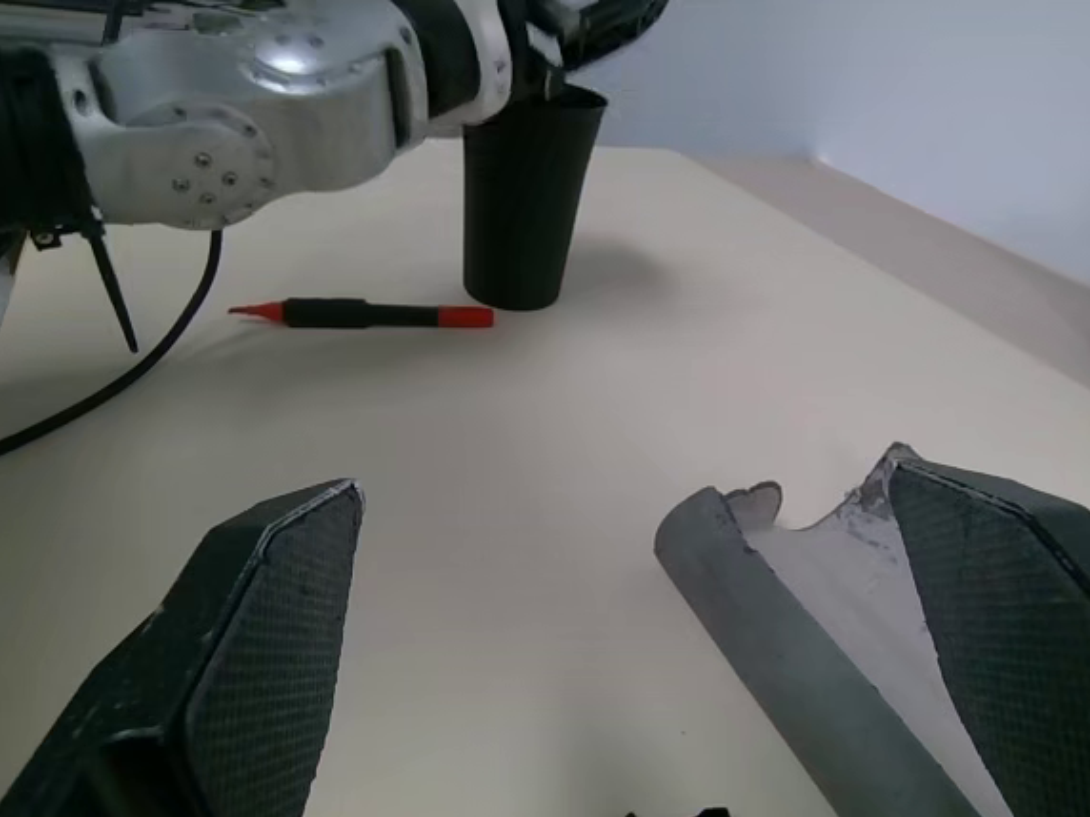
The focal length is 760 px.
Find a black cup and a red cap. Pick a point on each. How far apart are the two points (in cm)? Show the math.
Black cup: at (532, 181), depth: about 39.3 cm
Red cap: at (465, 317), depth: about 41.6 cm
Gap in the image plane: about 7.6 cm
Depth gap = 41.6 - 39.3 = 2.3 cm
Distance = sqrt(gap in the image plane^2 + depth gap^2) = sqrt(7.6^2 + 2.3^2) = 7.9 cm
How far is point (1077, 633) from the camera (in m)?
0.065
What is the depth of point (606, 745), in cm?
22.0
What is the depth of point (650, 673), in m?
0.245
